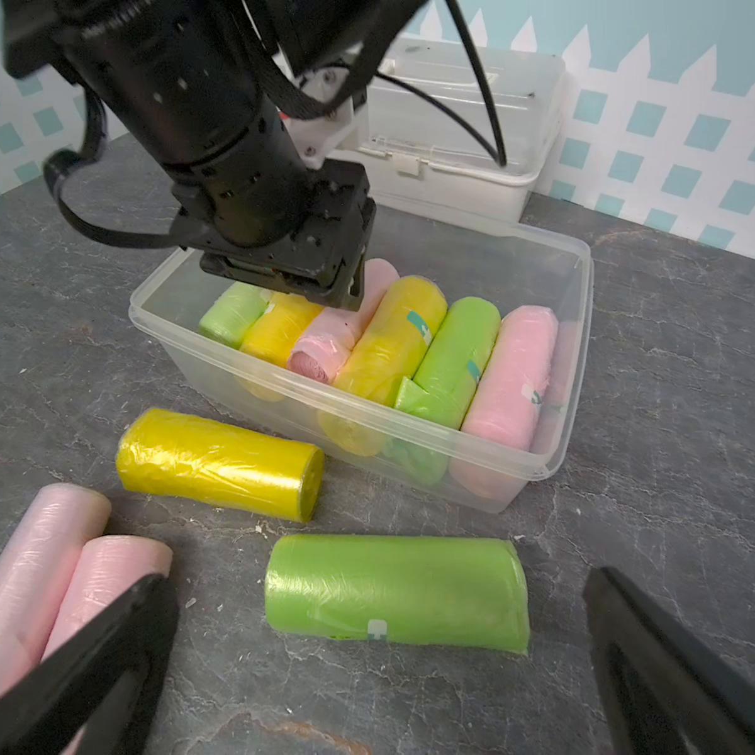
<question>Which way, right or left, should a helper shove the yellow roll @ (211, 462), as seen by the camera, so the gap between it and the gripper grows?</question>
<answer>Left</answer>
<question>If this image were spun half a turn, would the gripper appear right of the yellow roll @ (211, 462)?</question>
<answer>No</answer>
